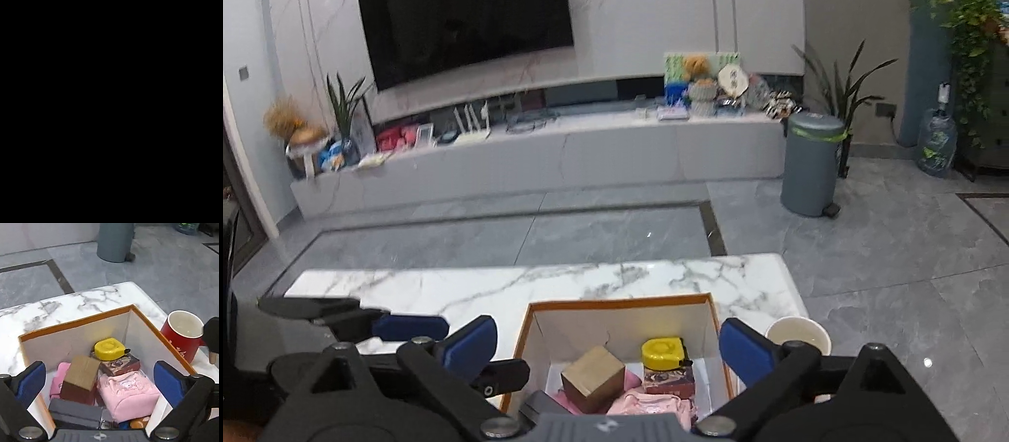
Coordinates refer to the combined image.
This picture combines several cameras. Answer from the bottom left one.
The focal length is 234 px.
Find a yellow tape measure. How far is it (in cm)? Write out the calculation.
Position in the image: (110, 349)
Edges: (94, 355), (123, 344)
Apparent size = √((123 − 94)² + (355 − 344)²) = 31 px
Physical size ≈ 5.1 cm
Distance from the camera = focal length × physical size / apparent size = 234 × 5.1 / 31 = 38.5 cm
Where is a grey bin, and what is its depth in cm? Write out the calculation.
Position in the image: (118, 233)
Edges: (98, 230), (134, 233)
Apparent size = √((134 − 98)² + (233 − 230)²) = 36 px
Physical size ≈ 22.5 cm
Distance from the camera = focal length × physical size / apparent size = 234 × 22.5 / 36 = 146.2 cm
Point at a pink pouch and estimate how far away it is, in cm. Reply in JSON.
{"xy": [127, 391], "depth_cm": 30.4}
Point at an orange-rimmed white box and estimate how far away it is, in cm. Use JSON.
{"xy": [80, 321], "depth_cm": 35.2}
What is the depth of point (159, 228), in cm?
213.6
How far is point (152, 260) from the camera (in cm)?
159.2
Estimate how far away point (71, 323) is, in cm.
34.5
